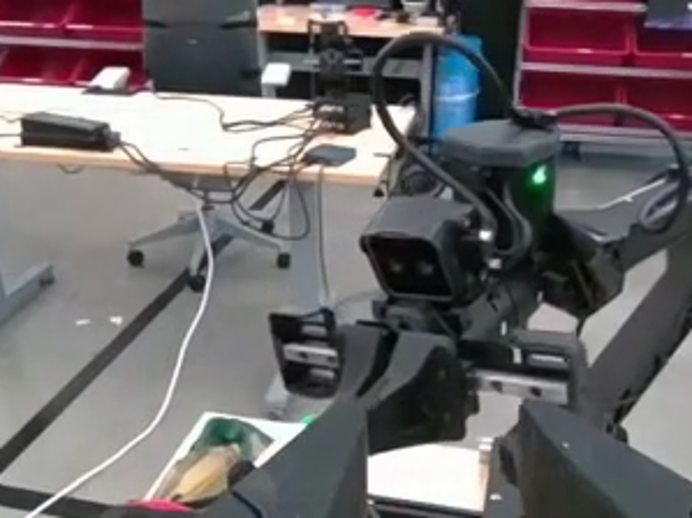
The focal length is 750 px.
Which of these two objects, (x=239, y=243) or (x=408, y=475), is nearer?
(x=408, y=475)

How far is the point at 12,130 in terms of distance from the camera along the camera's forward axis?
2179 millimetres

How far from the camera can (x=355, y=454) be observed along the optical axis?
8.9 cm

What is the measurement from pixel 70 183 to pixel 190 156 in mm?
2324

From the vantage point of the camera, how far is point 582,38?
4217 mm

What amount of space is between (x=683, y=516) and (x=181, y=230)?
3388mm

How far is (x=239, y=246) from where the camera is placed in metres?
3.40

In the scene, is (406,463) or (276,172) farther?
(276,172)

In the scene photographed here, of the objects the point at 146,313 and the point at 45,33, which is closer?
the point at 146,313

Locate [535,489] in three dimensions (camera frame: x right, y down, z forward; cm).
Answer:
(2.4, 3.0, 9.4)

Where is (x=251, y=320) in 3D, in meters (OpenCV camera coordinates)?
(-0.352, 0.233, 2.815)

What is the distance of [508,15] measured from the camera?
424.6 cm

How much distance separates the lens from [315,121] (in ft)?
7.32

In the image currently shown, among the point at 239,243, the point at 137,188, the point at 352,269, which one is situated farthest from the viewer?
the point at 137,188

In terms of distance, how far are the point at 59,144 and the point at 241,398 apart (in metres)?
0.92

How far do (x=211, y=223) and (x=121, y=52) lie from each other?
6.639 feet

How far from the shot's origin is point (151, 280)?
309.5 cm

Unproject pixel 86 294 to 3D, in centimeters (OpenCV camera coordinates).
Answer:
(-102.1, 14.6, 300.1)

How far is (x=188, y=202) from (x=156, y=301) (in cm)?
101.4

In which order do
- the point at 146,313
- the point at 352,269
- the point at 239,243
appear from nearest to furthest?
the point at 146,313 → the point at 352,269 → the point at 239,243

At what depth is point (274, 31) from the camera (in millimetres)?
4096

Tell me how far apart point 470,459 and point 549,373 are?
46.6 cm

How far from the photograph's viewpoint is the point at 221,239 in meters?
3.36
